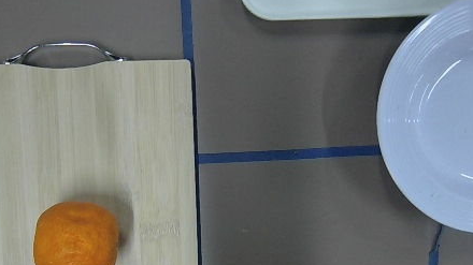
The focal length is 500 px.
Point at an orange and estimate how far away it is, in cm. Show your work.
Pixel: (74, 243)
Endpoints: (33, 243), (119, 243)
Size in pixels = 119 − 33 = 86 px
True size ≈ 7.4 cm
Distance from the camera = focal length × true size / size in pixels = 500 × 7.4 / 86 = 43.0 cm
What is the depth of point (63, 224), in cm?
43.0
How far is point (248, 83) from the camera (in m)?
0.481
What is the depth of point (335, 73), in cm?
48.3
